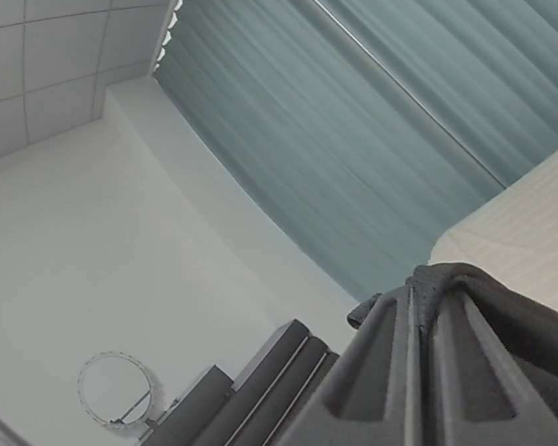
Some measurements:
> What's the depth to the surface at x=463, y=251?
approximately 128.7 cm
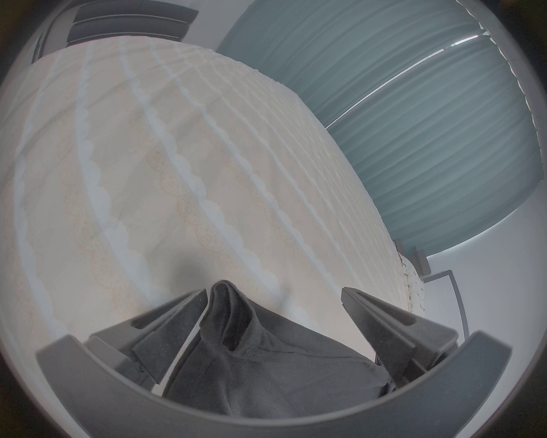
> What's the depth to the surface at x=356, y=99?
approximately 87.2 cm
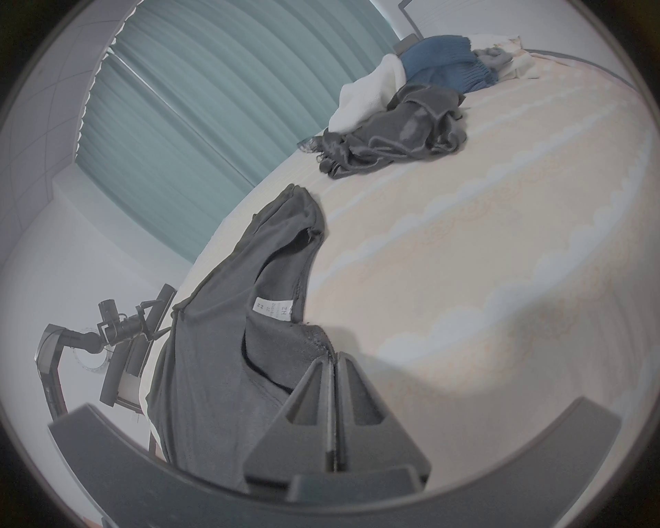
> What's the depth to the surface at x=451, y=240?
approximately 8.9 cm
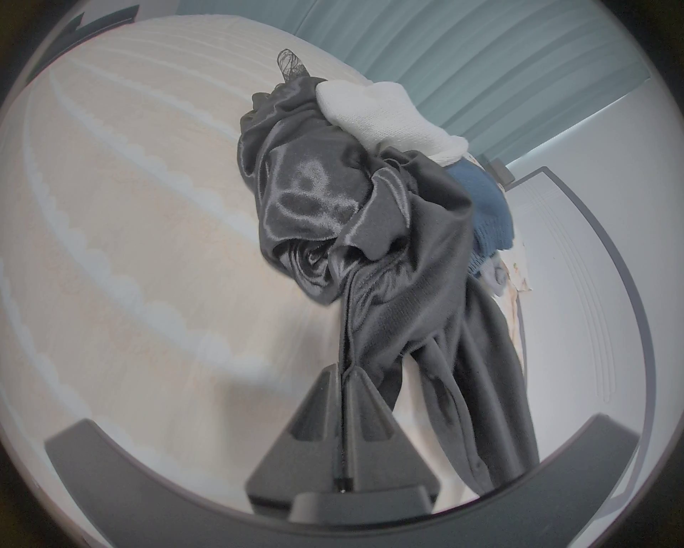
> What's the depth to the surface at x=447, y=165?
approximately 16.1 cm
